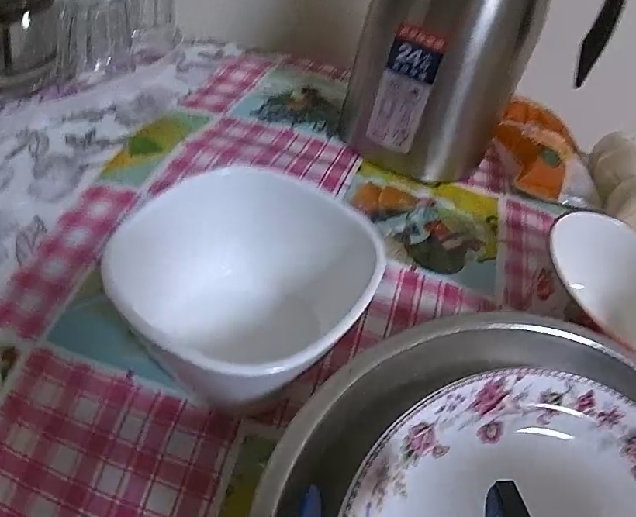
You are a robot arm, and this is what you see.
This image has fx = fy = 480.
* **the point at (240,323) z distance from camera:** 24.2 cm
* **real distance the point at (526,335) to the point at (51,149):** 36.8 cm
* **the point at (526,335) observed depth:** 18.9 cm
* **the point at (51,149) depth from viewpoint:** 34.1 cm
* **farther from lens, the point at (206,415) or the point at (554,168):** The point at (554,168)
